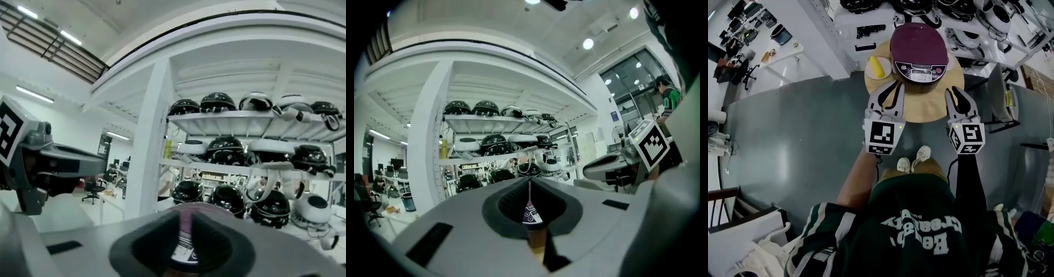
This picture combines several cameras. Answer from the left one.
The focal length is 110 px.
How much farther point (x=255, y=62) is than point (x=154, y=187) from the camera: 24 centimetres.
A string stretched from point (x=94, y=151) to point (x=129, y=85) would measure 300 centimetres.
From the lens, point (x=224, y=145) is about 77 centimetres away.
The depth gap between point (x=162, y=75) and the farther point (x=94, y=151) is 249 centimetres.
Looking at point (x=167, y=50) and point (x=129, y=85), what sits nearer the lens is point (x=167, y=50).
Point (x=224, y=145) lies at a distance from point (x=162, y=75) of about 99 centimetres.
